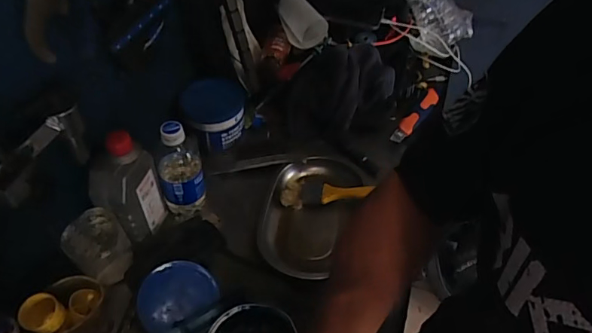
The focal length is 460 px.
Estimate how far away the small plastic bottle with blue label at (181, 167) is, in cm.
65.5
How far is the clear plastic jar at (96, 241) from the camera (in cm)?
59.4
